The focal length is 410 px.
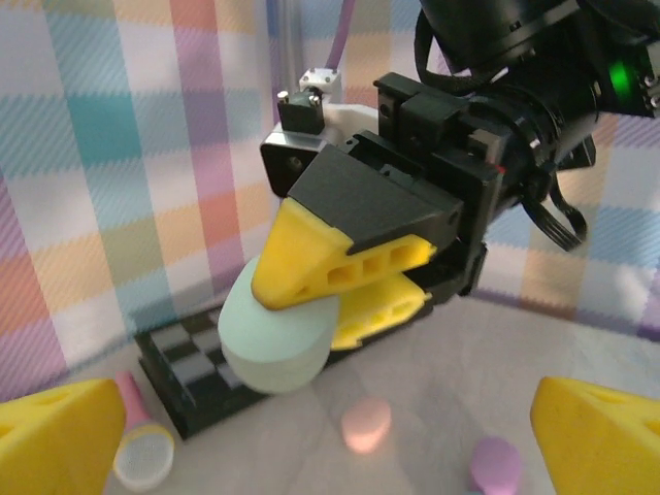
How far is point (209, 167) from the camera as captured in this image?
27.60 inches

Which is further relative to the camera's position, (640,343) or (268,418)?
(640,343)

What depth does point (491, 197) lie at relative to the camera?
14.8cm

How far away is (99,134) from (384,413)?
49.7 centimetres

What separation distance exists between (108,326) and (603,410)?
639 mm

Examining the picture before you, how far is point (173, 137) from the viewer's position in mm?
630

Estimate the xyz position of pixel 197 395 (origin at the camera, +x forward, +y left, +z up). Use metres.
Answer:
(0.426, 0.134, -0.155)

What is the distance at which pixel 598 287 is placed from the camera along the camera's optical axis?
2.108 feet

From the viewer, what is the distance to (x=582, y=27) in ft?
0.64

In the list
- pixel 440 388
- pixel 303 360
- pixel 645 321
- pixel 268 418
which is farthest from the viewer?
pixel 645 321

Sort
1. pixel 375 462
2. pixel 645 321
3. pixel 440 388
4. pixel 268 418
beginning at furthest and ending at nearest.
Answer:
1. pixel 645 321
2. pixel 440 388
3. pixel 268 418
4. pixel 375 462

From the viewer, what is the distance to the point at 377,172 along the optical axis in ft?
0.51

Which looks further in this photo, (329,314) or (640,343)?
(640,343)

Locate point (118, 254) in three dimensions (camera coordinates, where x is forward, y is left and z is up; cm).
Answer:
(58.3, 29.8, -0.8)

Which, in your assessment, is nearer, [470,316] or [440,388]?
[440,388]

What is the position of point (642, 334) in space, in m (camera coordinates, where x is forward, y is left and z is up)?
(0.627, -0.499, -0.134)

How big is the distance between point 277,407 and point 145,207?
35.8 cm

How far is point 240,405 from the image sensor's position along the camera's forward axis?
0.45 meters

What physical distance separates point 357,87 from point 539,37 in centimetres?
60.3

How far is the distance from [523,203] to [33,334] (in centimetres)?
57.2

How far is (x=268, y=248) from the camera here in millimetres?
146

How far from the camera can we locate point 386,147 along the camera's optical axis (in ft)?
0.57

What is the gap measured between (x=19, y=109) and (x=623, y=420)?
0.58 metres
